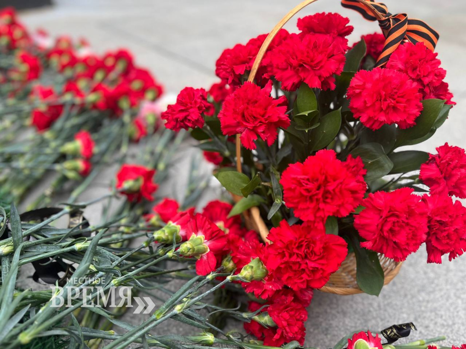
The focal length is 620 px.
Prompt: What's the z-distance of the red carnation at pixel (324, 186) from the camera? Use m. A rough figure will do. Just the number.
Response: 0.51

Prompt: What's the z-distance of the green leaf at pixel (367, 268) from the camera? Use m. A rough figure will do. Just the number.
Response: 0.60

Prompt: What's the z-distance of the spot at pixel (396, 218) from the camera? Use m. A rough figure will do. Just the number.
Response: 0.52

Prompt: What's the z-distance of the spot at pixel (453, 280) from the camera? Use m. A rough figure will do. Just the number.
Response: 0.72

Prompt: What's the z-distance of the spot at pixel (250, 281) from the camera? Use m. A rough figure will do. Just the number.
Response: 0.57

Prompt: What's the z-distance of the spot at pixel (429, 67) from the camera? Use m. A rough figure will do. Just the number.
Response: 0.56

